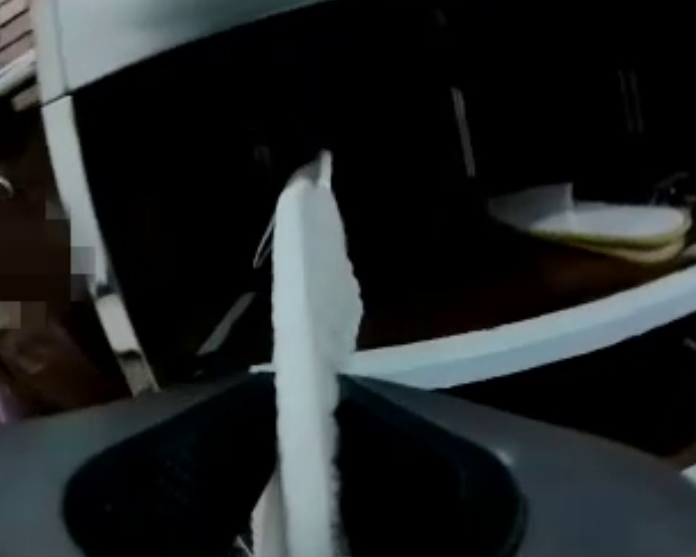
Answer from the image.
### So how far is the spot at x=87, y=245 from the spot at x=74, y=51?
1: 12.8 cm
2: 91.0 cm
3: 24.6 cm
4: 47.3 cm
1: 12.8 cm

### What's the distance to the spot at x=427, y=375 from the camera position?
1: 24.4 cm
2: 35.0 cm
1: 24.4 cm

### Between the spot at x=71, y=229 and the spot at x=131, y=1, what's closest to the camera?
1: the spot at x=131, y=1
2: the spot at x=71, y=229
1: the spot at x=131, y=1

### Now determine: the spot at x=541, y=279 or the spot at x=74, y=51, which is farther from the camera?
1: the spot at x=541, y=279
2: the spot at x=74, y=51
1: the spot at x=541, y=279

